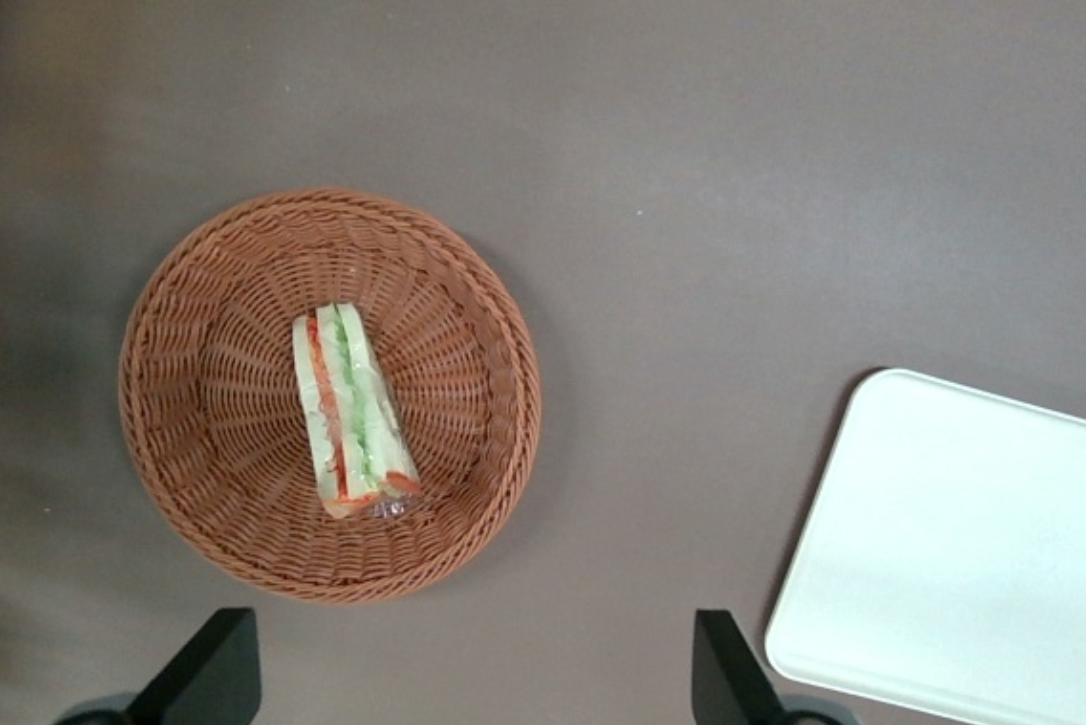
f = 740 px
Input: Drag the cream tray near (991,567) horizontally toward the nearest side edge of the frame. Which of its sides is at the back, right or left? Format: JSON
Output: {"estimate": "left"}
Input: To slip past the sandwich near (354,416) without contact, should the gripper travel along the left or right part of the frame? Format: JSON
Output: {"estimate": "right"}
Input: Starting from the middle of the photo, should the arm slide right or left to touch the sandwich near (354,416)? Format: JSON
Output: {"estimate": "left"}
